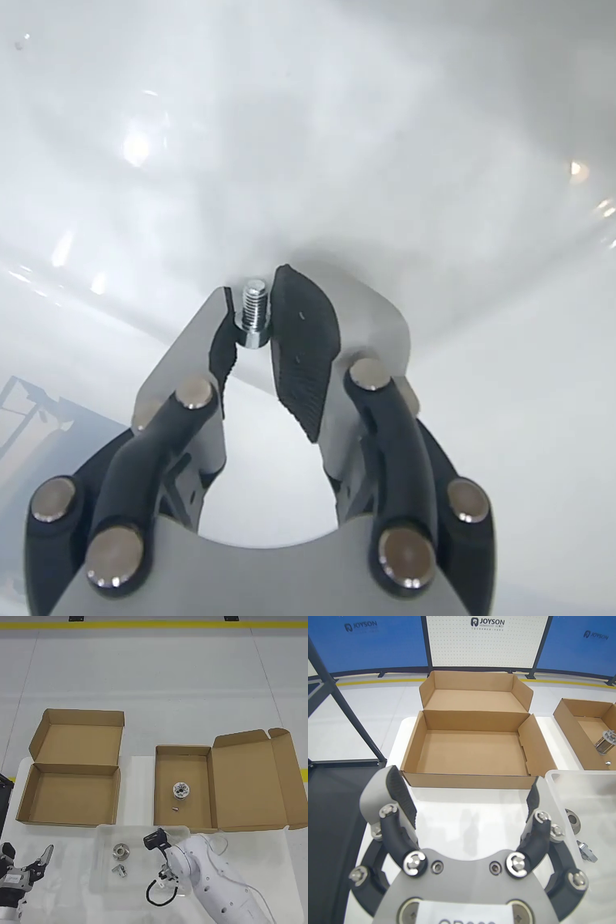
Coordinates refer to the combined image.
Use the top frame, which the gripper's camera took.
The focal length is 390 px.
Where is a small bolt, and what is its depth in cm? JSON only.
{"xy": [253, 323], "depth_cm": 12.3}
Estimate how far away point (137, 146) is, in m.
0.11
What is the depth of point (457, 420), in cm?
17.2
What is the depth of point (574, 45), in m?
0.09
